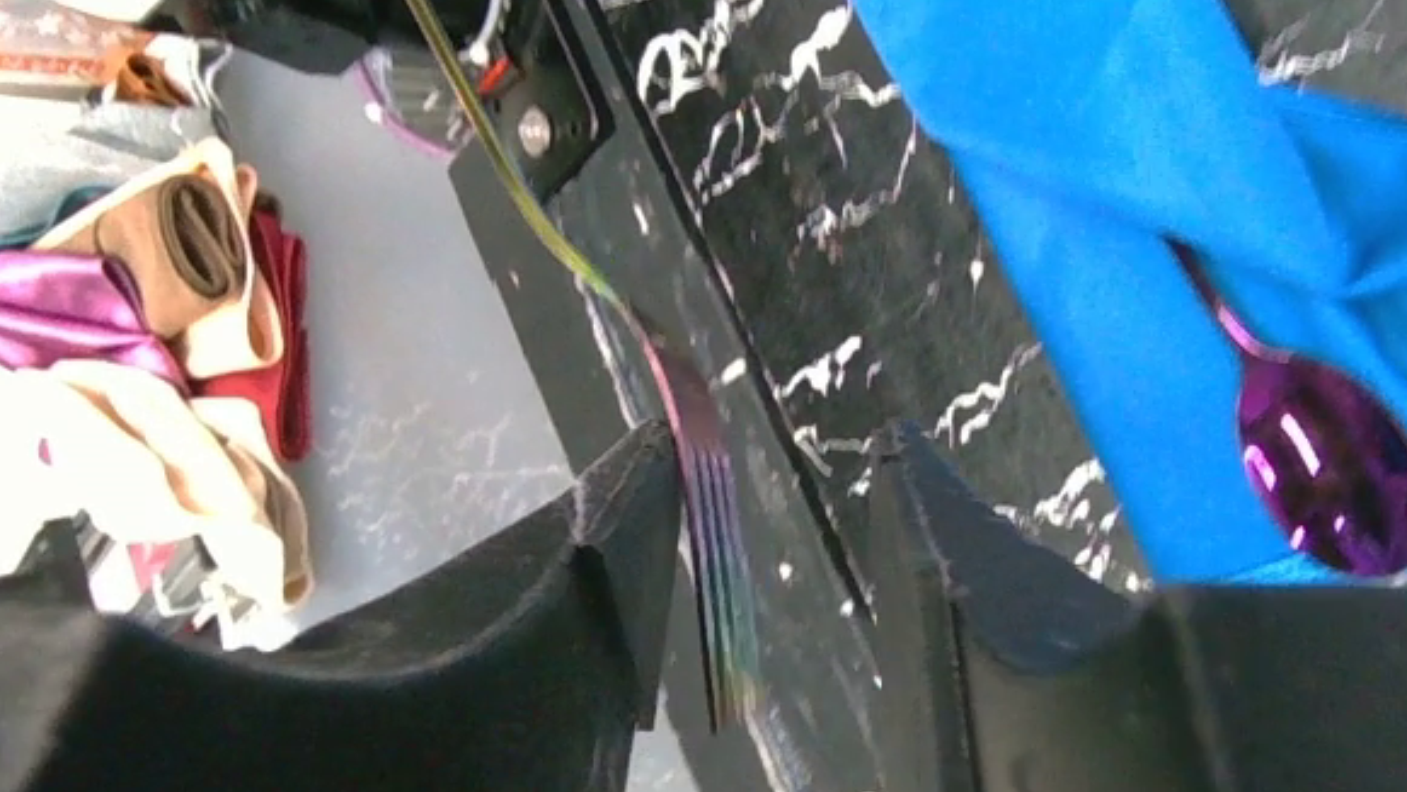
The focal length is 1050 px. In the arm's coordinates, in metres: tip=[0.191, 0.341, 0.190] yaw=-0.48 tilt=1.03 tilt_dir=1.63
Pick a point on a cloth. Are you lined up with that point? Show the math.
Cloth: at (1403, 260)
Where the gripper would land if lowered straight down: (1185, 357)
Gap right in the picture ≈ 0.051 m
Gap up in the picture ≈ 0.025 m
Picture right, in the arm's axes = (cos(yaw), sin(yaw)) = (cos(-0.48), sin(-0.48)) = (0.887, -0.462)
Picture up, in the arm's axes = (-sin(yaw), cos(yaw)) = (0.462, 0.887)
Move = gap right × picture right + gap up × picture up = 0.051 × (0.887, -0.462) + 0.025 × (0.462, 0.887) = (0.057, -0.001) m
Target = tip + move = (0.191, 0.341) + (0.057, -0.001) = (0.248, 0.340) m
Distance to move = √(0.057² + (-0.001)²) = 0.057 m
Lined up (within 0.02 m)? 0.057 ≥ 0.02, so no
